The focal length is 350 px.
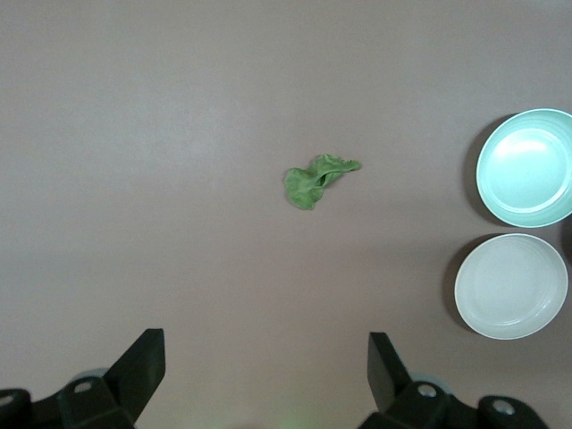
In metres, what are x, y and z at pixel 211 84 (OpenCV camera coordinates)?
(-0.133, -0.230, 0.592)

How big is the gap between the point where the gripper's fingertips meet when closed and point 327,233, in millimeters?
473

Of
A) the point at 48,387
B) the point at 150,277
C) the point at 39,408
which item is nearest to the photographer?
the point at 39,408

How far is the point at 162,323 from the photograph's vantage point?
667mm

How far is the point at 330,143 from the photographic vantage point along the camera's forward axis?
60.4cm

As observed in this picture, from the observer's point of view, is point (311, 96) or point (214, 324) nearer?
point (311, 96)

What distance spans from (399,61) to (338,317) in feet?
1.534

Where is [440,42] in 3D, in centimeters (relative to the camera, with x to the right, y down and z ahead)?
(25.2, -29.3, 57.2)

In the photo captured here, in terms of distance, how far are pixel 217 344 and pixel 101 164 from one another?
39.9 cm

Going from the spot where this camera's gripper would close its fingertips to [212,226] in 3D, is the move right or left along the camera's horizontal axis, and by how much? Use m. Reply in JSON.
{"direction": "left", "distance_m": 0.129}

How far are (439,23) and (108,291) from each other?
0.758 metres

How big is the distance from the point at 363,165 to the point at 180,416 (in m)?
0.614

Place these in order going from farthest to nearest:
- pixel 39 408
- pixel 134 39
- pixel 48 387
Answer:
pixel 48 387 > pixel 134 39 > pixel 39 408

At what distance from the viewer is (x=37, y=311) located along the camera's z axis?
67.0 centimetres

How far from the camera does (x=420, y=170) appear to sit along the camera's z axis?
0.607 m

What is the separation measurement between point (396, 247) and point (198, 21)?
0.519 metres

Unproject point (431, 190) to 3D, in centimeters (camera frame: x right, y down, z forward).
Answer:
(25.2, -4.9, 61.2)

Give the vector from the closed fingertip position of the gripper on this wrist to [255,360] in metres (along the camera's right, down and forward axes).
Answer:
(-0.055, 0.215, 0.510)

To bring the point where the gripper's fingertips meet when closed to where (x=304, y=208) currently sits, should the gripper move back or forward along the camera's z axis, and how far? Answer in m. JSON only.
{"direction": "forward", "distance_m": 0.456}

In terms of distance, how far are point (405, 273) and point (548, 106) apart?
0.373m

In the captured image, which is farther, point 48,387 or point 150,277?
point 48,387

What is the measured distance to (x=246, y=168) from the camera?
615mm

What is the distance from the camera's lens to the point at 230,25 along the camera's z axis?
22.69 inches

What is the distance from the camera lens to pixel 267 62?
23.01 inches

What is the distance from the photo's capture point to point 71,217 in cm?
63.8

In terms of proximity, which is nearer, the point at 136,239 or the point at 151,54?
the point at 151,54

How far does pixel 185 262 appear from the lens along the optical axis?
646 mm
